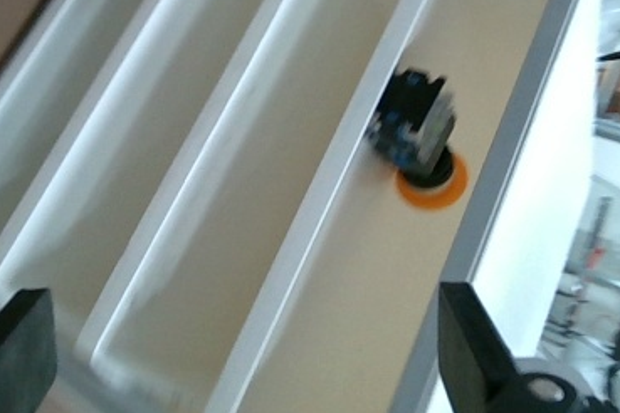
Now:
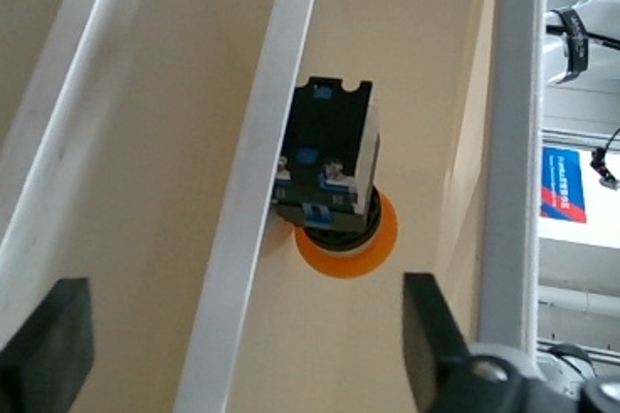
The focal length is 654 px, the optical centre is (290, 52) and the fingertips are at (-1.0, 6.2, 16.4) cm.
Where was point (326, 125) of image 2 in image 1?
[411, 100]
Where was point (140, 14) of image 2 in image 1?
[316, 7]
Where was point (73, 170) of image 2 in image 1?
[257, 101]
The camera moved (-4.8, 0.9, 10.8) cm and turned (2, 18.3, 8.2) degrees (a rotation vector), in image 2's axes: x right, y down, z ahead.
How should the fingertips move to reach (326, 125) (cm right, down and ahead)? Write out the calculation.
In image 1: (411, 100)
Lens distortion: small
With the camera's turn undone = (411, 100) rotated by (-2, -18.3, -8.2) degrees = (208, 120)
Parallax in x = 208 - 326 = -118 px
Pixels from centre = 208 - 290 = -82 px
Depth = (focal length * move right - pixels from centre * move ahead) / parallax = (654 * (-4.8) - (-82) * 10.8) / (-118) = (-3139.2 - (-885.6)) / (-118) = -2253.6 / (-118) = 19.1 cm
Right of the camera = (x - centre x) * depth / focal length = (326 - 290) * 19.1 / 654 = 1.1 cm
Down from the camera = (y - centre y) * depth / focal length = (125 - 52) * 19.1 / 654 = 2.1 cm
From the fingertips = (right, down, depth) - fingertips = (1.1, 2.1, 19.1) - (-1.0, 6.2, 16.4) = (2.1, -4.1, 2.7) cm
If I closed now, would that point be between the fingertips? no
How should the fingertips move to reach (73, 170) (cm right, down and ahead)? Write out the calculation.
In image 1: (257, 101)
Lens distortion: small
With the camera's turn undone = (257, 101) rotated by (-2, -18.3, -8.2) degrees = (47, 149)
Parallax in x = 47 - 73 = -26 px
Pixels from centre = 47 - 290 = -243 px
Depth = (focal length * move right - pixels from centre * move ahead) / parallax = (654 * (-4.8) - (-243) * 10.8) / (-26) = (-3139.2 - (-2624.4)) / (-26) = -514.8 / (-26) = 19.8 cm
Right of the camera = (x - centre x) * depth / focal length = (73 - 290) * 19.8 / 654 = -6.6 cm
Down from the camera = (y - centre y) * depth / focal length = (170 - 52) * 19.8 / 654 = 3.6 cm
From the fingertips = (right, down, depth) - fingertips = (-6.6, 3.6, 19.8) - (-1.0, 6.2, 16.4) = (-5.6, -2.6, 3.4) cm
If I closed now, would that point be between the fingertips? no
